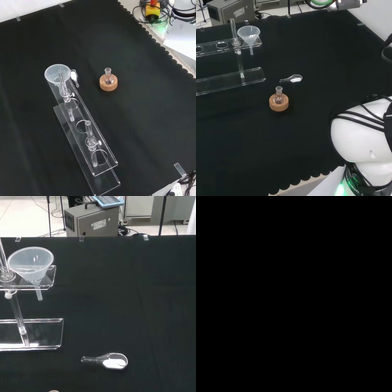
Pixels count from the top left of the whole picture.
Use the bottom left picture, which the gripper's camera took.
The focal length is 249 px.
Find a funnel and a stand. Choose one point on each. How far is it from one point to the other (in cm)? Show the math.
Funnel: at (30, 263), depth: about 52.4 cm
Stand: at (16, 335), depth: about 63.9 cm
Offset in the image plane: about 18.2 cm
Depth offset = 63.9 - 52.4 = 11.5 cm
Straight-line distance = sqrt(offset in the image plane^2 + depth offset^2) = sqrt(18.2^2 + 11.5^2) = 21.5 cm
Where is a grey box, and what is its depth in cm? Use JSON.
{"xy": [89, 220], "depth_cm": 169.8}
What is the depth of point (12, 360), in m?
0.583
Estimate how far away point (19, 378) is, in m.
0.547
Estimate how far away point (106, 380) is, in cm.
54.3
